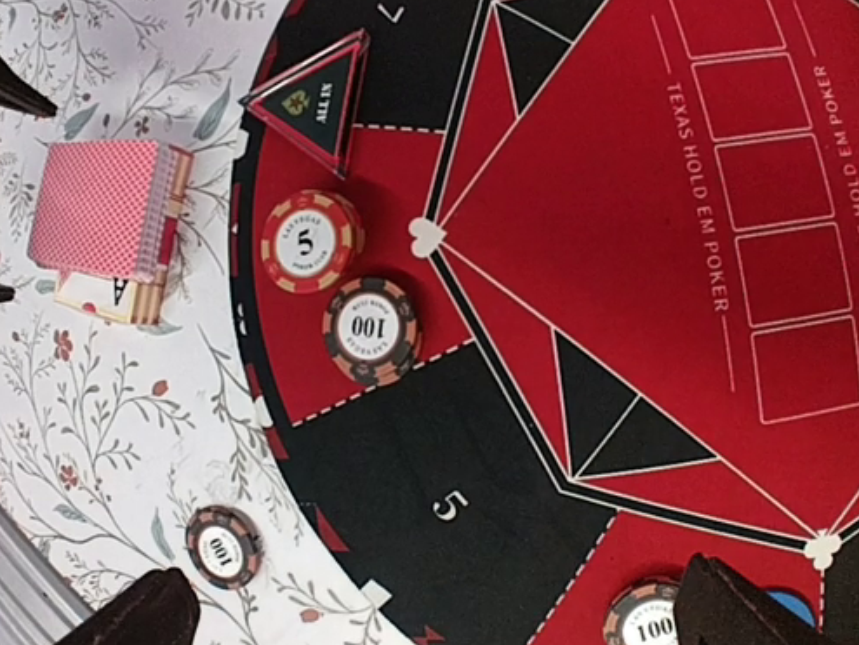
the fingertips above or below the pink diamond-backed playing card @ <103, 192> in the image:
below
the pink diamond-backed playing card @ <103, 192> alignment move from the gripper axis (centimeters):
15.4 left, 2.8 up
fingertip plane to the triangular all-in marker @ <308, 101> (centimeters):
20.8
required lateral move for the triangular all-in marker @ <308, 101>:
left
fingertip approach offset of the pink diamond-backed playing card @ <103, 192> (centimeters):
18.8
